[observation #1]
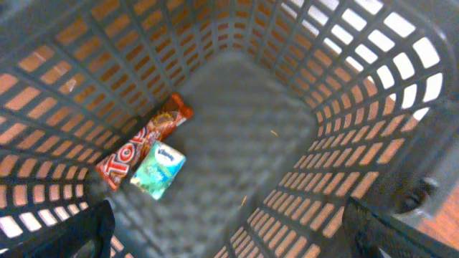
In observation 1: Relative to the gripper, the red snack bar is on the left.
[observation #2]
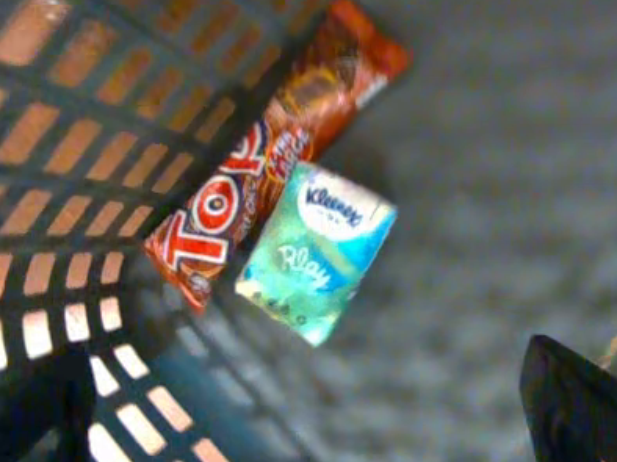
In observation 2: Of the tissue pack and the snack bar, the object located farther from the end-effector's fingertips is the snack bar.
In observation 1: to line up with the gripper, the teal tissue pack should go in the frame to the right.
